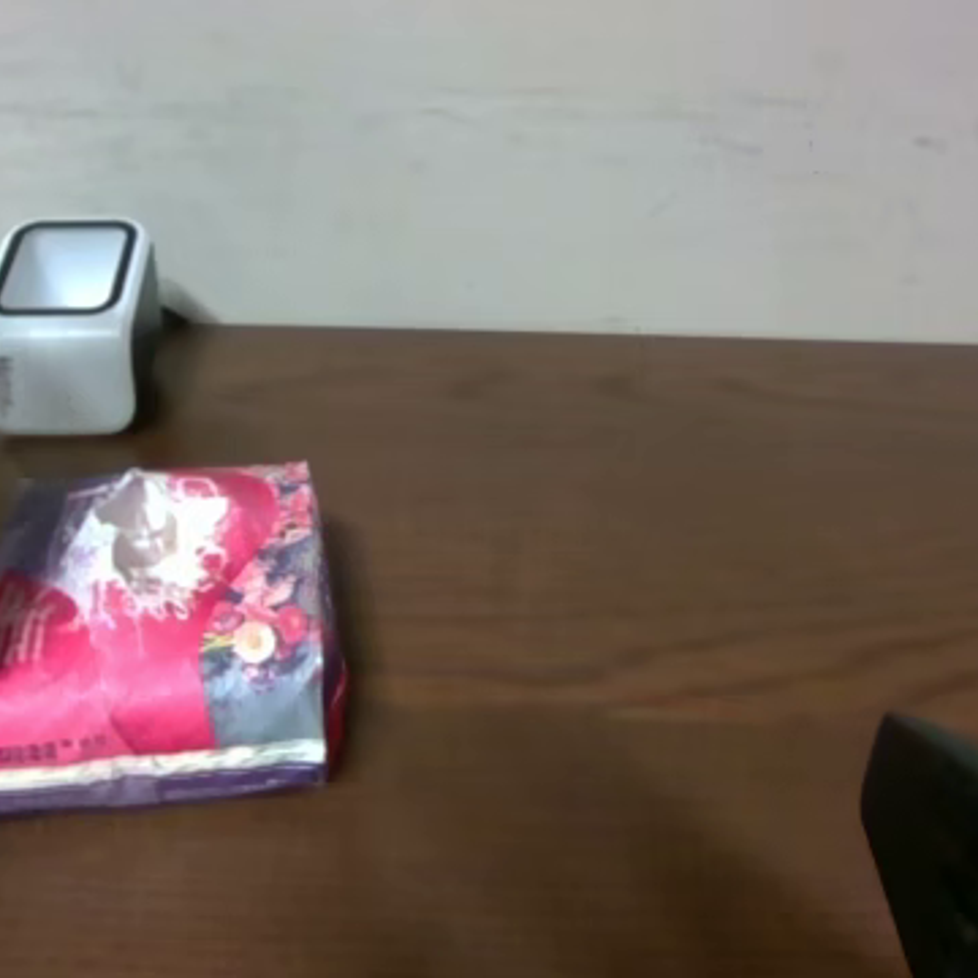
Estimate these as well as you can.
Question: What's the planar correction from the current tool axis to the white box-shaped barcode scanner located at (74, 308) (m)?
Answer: 0.177 m to the left, then 0.036 m down

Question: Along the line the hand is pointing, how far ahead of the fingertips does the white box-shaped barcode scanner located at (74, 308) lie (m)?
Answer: 0.385 m

